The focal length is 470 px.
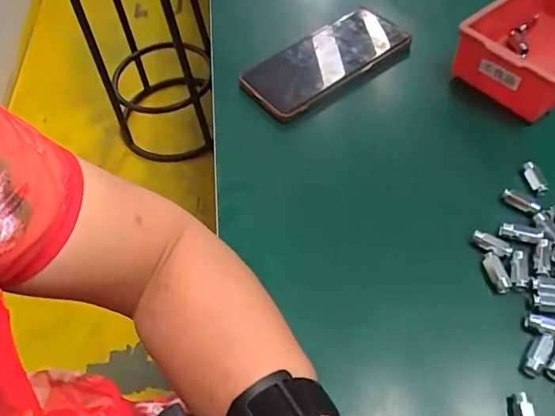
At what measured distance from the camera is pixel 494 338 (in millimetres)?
629

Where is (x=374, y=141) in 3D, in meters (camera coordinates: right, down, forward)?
(0.114, -0.079, 0.557)

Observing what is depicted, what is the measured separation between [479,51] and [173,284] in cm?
31.7

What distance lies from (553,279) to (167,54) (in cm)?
145.3

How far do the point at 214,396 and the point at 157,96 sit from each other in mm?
1509

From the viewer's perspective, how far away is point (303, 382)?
24.5 centimetres

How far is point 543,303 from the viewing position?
317mm

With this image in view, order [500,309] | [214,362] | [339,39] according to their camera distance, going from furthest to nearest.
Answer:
[500,309] > [339,39] > [214,362]

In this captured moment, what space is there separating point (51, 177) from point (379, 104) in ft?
1.186

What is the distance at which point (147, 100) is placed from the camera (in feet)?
5.504

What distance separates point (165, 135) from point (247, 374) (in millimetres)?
1472

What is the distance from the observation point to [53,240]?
23.0 cm

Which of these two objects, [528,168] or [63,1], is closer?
[528,168]

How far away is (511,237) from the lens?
13.67 inches

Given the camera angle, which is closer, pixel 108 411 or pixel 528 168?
pixel 528 168

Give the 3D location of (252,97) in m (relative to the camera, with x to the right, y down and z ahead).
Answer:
(-0.024, -0.106, 0.455)

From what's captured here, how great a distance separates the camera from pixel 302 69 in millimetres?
465

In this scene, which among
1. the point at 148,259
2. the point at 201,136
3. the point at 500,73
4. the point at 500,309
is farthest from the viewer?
the point at 201,136

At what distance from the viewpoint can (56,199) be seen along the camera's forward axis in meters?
0.231

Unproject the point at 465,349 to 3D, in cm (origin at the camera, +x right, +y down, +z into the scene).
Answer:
(25.9, 19.5, 65.3)

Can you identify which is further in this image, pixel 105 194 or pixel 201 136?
pixel 201 136

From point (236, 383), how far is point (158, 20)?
6.848ft

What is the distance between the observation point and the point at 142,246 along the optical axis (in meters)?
0.276
